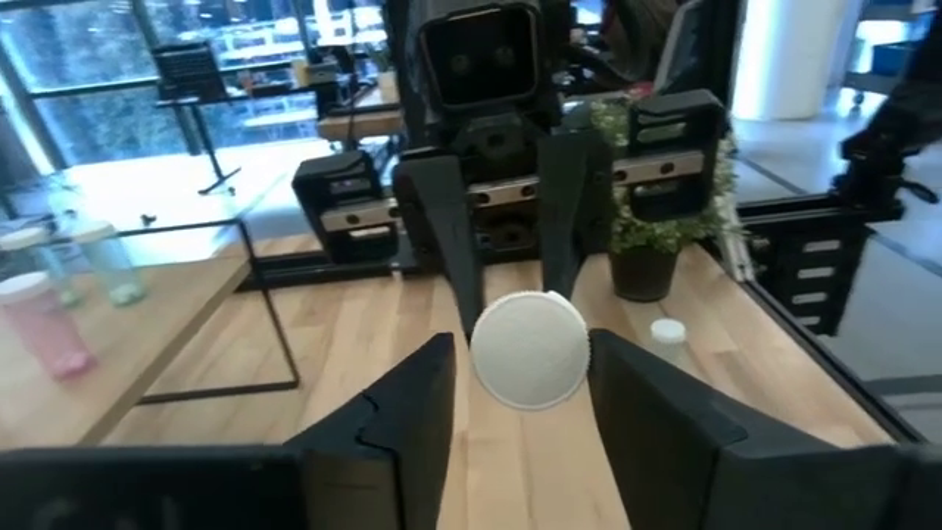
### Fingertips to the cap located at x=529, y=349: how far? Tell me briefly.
The separation between the fingertips and the cap located at x=529, y=349 measures 0.8 cm.

